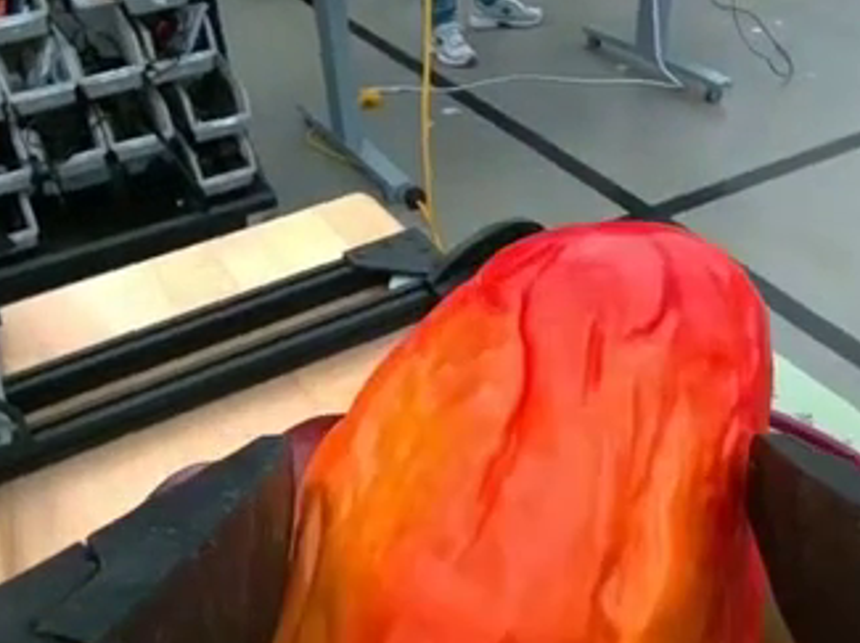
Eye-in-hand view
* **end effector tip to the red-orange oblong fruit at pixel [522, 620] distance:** 0.9 in
